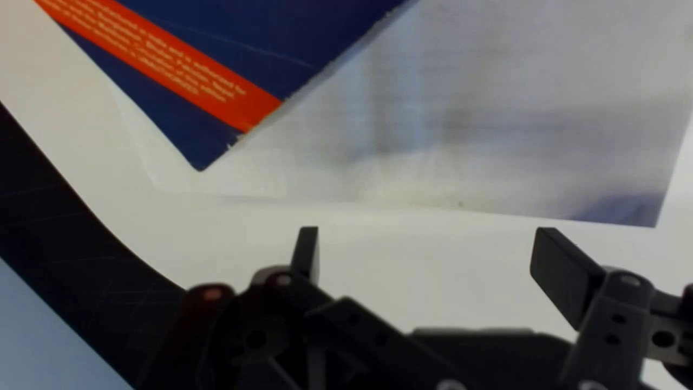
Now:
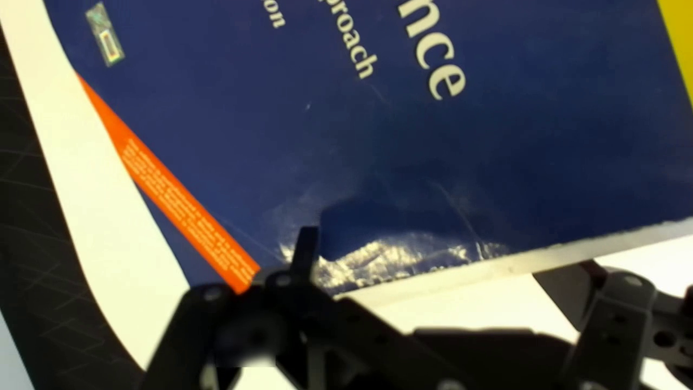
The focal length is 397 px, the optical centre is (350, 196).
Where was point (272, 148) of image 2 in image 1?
out of view
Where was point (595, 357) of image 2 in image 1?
on the gripper
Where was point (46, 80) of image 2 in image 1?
out of view
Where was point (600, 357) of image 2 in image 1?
on the gripper
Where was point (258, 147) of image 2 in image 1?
out of view
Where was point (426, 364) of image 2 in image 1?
on the gripper
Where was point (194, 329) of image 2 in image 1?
on the gripper
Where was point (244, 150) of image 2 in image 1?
out of view
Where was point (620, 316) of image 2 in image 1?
on the gripper
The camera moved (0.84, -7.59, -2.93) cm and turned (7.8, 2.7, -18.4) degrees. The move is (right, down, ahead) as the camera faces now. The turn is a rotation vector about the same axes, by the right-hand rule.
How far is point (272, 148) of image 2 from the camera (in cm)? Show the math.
Same point in image 1: out of view, so can't triangulate
Depth: about 16.7 cm
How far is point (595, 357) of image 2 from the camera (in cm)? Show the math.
Same point in image 1: it moves with the camera, so can't triangulate
Depth: about 7.7 cm
